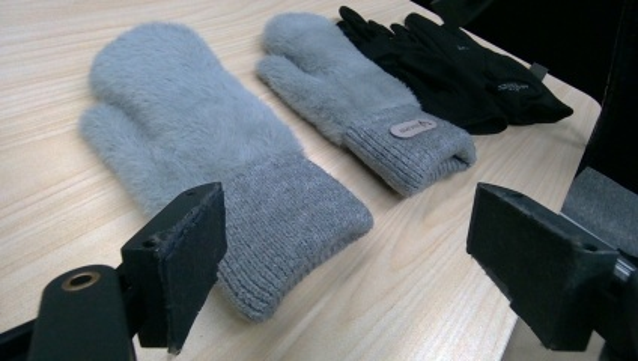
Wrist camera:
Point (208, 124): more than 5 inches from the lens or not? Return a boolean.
true

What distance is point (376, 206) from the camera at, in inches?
8.4 inches

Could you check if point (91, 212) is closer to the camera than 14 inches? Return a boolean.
true

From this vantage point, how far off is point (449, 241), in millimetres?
206 millimetres

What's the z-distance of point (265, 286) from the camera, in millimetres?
136 millimetres

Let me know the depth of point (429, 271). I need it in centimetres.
18.9 centimetres

